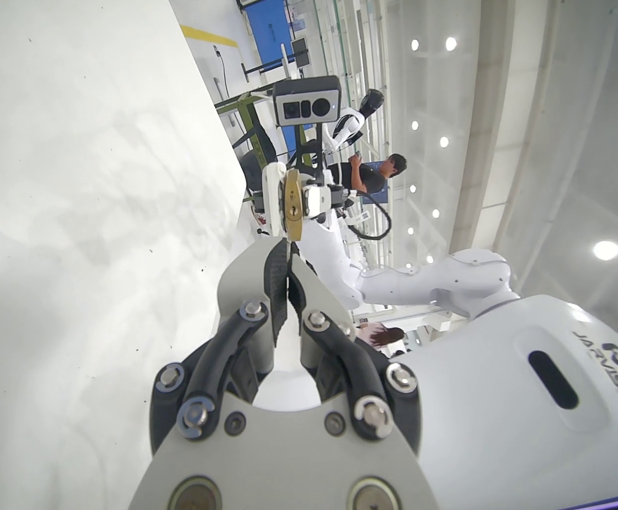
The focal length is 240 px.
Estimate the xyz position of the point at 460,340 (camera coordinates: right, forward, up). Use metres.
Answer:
(0.221, 0.347, -0.125)

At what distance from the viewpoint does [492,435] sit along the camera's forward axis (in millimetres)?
251

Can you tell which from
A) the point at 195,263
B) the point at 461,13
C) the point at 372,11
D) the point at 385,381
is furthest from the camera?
the point at 372,11

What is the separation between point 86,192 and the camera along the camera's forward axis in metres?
0.18

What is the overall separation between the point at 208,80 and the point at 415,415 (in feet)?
9.77

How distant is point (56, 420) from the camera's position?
11.9 cm

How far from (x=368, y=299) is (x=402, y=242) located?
5.52m

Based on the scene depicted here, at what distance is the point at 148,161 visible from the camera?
262mm

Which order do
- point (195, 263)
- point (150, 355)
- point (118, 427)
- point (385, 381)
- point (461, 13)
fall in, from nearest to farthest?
point (385, 381), point (118, 427), point (150, 355), point (195, 263), point (461, 13)

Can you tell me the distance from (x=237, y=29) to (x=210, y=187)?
5.25 metres

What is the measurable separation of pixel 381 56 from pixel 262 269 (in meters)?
5.83

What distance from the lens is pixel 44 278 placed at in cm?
13.3

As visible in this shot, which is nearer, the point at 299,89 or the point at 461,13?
the point at 299,89

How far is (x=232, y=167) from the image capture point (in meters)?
0.54

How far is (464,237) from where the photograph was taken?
438.6 centimetres

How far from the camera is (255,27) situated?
4.17 m

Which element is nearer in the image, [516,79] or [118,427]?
[118,427]

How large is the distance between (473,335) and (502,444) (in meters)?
0.14

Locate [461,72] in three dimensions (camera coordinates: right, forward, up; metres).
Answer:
(2.250, 3.431, 2.694)

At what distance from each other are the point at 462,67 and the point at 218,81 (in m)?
3.46

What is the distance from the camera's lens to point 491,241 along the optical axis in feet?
14.05

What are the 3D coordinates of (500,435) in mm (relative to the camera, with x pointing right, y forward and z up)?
(212, 249, -199)

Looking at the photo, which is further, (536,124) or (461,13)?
(461,13)
